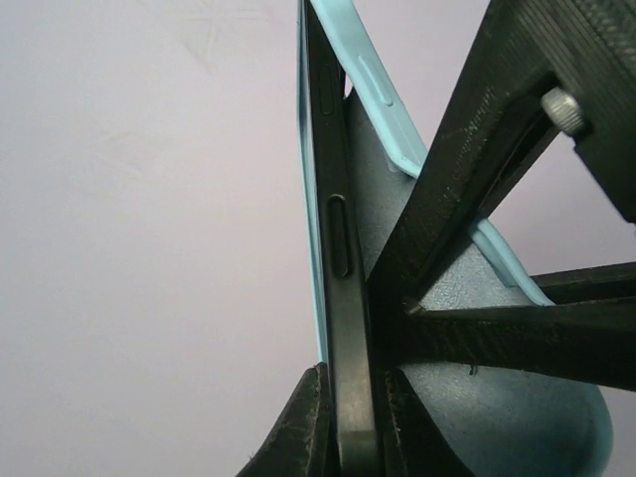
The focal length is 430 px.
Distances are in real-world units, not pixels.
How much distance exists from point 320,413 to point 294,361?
37.9 centimetres

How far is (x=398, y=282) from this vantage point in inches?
3.56

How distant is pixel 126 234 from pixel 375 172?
15.75 inches

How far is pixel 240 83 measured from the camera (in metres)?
0.446

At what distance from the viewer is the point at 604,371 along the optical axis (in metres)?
0.059

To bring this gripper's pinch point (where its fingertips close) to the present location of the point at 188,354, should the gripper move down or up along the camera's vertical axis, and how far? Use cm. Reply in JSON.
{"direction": "down", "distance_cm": 8.2}

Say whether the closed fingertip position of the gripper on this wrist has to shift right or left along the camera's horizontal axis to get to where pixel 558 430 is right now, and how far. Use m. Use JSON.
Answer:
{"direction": "right", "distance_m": 0.046}

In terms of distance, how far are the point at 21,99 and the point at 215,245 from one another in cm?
24.6

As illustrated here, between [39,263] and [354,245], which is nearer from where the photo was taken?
[354,245]

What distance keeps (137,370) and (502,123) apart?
0.460m

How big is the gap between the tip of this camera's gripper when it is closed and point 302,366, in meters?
0.356

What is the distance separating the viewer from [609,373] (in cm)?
5.8

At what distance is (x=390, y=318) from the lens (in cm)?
9.6

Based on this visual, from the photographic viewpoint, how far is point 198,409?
0.440 meters

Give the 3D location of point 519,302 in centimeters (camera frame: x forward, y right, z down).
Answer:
(8.5, 4.1, 1.3)

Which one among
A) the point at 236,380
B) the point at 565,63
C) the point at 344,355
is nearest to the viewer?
the point at 565,63

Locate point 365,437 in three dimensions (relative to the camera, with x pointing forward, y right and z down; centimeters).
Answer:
(7.2, 0.8, 3.4)

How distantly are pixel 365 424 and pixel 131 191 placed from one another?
16.95 inches

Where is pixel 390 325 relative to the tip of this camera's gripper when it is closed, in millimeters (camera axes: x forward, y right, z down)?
(2, 8, -15)

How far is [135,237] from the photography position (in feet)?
1.464

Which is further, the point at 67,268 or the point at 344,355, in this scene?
the point at 67,268

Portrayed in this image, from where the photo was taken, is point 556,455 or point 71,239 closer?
point 556,455

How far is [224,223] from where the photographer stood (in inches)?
17.48

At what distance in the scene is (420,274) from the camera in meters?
0.087

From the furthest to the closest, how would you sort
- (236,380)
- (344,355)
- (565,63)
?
1. (236,380)
2. (344,355)
3. (565,63)

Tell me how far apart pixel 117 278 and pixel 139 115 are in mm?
167

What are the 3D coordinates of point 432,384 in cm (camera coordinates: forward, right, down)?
(9.7, 2.6, 3.3)
